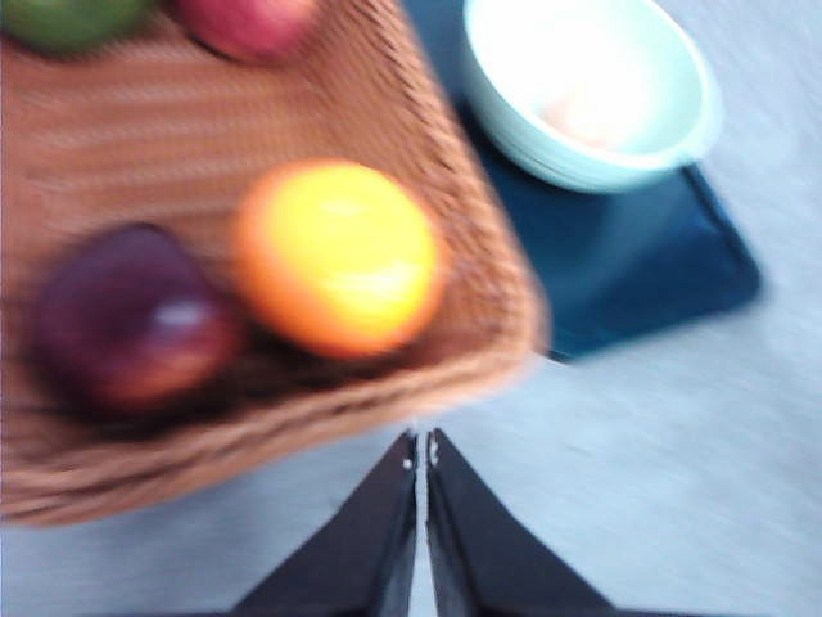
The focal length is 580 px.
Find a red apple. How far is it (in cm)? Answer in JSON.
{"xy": [252, 31], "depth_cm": 26.8}
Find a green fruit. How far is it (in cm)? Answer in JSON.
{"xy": [55, 26], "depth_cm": 24.1}
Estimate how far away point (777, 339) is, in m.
0.34
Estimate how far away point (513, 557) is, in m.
0.08
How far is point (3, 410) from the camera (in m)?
0.19
